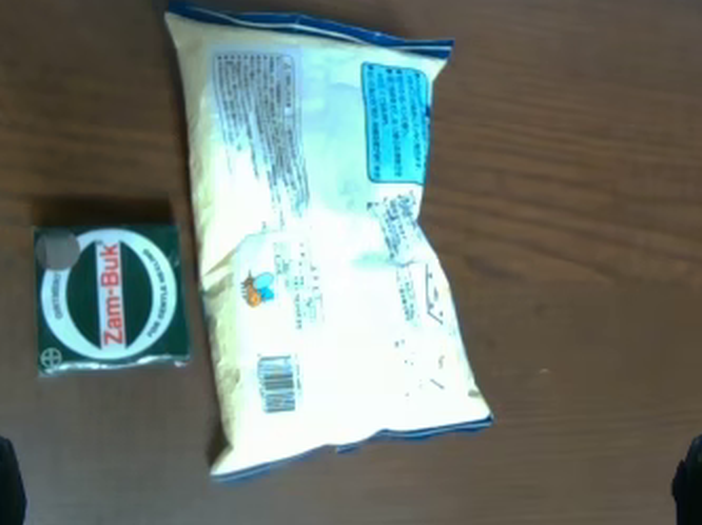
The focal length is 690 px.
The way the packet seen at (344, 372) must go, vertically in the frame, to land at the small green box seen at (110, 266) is up.
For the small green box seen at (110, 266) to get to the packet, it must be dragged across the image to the right.
